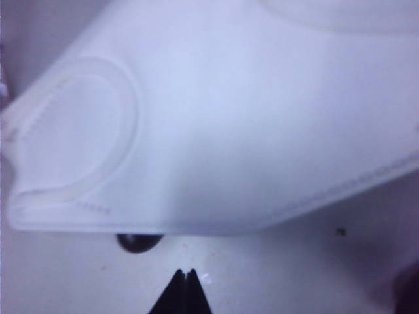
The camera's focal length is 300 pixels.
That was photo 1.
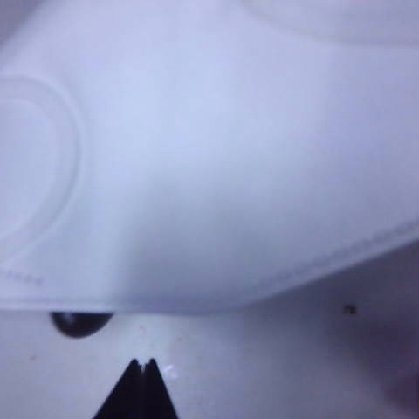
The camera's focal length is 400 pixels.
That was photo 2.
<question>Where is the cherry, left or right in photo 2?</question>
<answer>left</answer>
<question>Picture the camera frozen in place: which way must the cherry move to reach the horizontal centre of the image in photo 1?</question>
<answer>right</answer>
